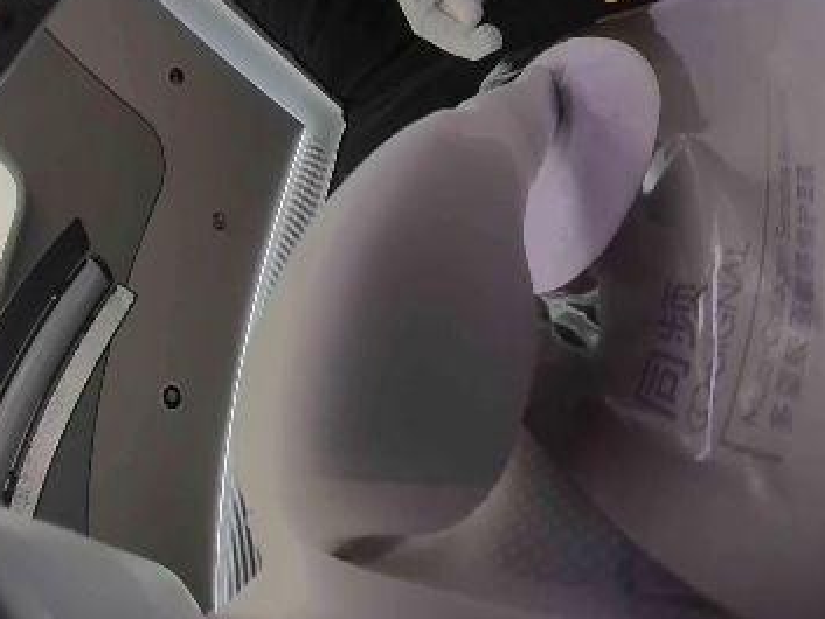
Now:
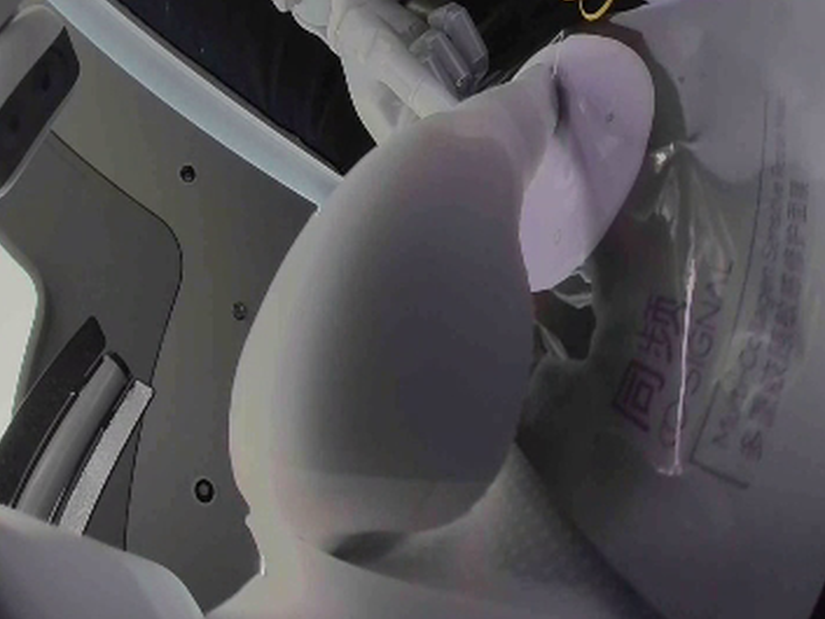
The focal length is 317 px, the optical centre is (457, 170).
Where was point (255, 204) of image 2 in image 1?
[242, 115]
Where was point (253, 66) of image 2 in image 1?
out of view
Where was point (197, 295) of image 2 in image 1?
[177, 201]
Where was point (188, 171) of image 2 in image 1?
[176, 74]
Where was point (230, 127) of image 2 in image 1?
[223, 34]
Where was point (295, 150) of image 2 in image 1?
[287, 65]
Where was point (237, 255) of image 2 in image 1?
[220, 165]
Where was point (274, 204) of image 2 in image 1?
[262, 118]
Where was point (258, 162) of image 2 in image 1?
[248, 73]
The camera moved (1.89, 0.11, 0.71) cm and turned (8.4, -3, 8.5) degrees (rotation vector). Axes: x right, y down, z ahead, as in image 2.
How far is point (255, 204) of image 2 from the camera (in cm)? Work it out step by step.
Match in image 1: (242, 115)
Lens distortion: too large to triangulate
Depth ~ 139.4 cm
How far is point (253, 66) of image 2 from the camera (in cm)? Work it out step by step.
Match in image 1: out of view, so can't triangulate
Depth ~ 135.8 cm
